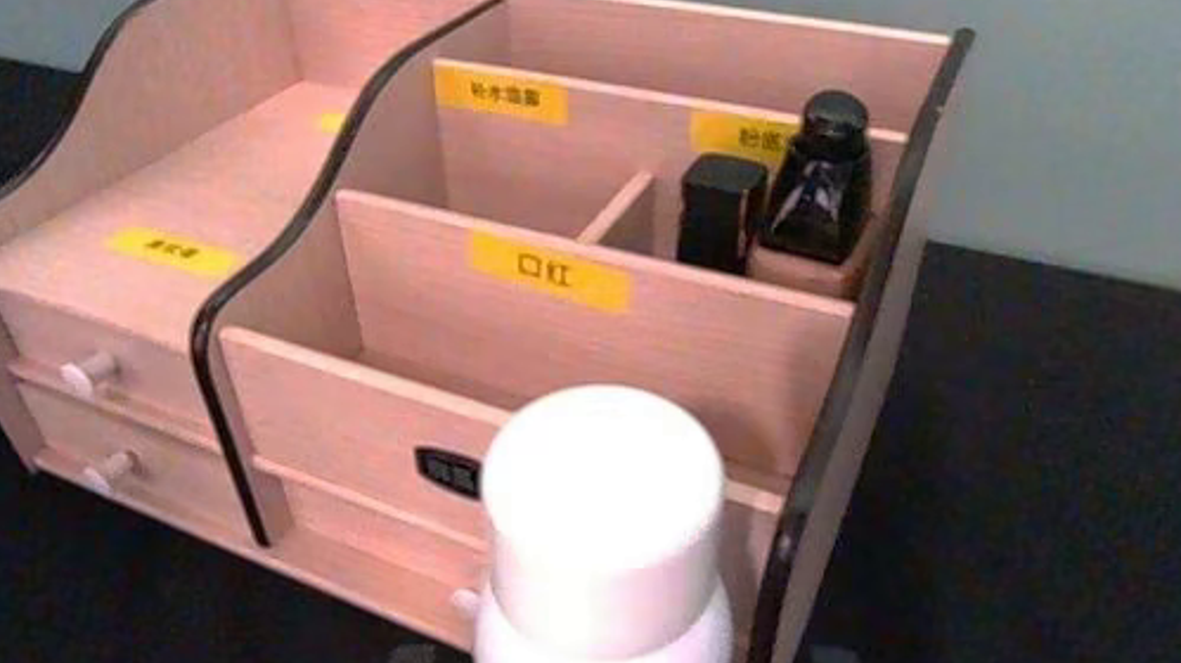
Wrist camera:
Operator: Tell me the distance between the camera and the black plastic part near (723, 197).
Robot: About 0.247m from the camera.
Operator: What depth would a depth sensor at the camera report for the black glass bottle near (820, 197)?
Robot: 0.238m or so.
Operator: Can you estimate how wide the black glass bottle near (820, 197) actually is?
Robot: Somewhere near 0.023m.
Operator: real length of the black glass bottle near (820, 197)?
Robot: It's about 0.042m long.
